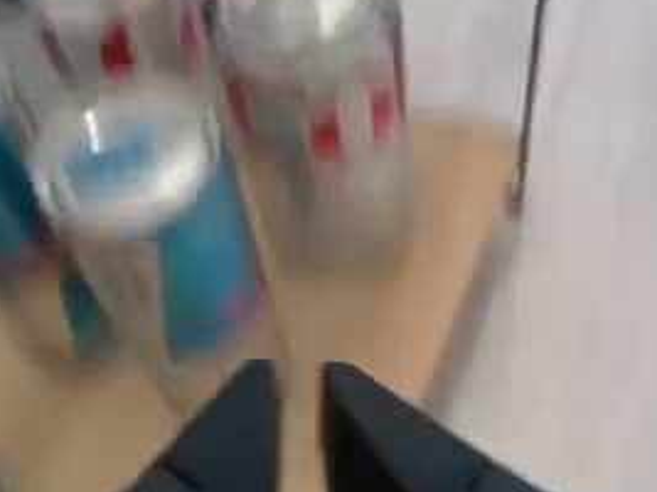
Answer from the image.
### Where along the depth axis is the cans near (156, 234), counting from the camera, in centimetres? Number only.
20.3

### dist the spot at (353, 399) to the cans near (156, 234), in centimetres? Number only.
12.2

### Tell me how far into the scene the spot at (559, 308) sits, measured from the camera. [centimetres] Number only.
39.0

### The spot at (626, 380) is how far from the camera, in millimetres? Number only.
368

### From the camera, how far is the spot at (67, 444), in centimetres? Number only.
31.2

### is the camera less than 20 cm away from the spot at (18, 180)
no

